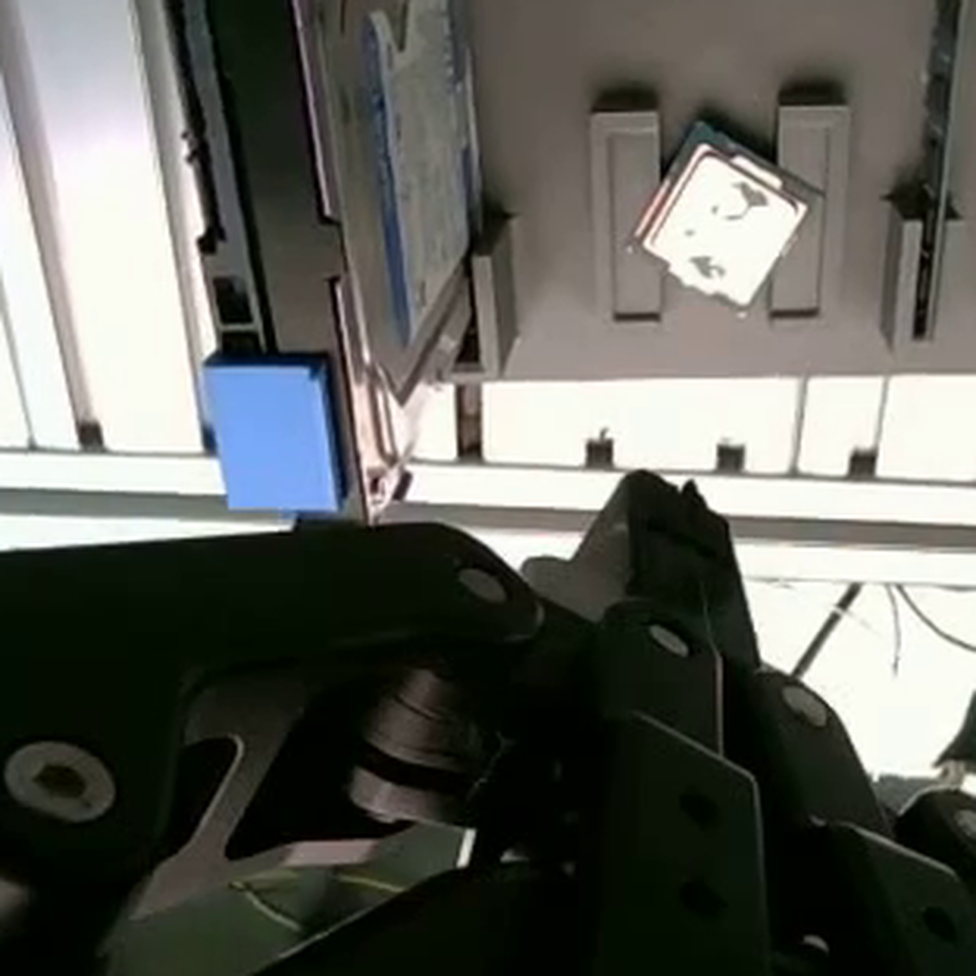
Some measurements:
Does the width of the processor chip exceed 0.06 m?
Nope.

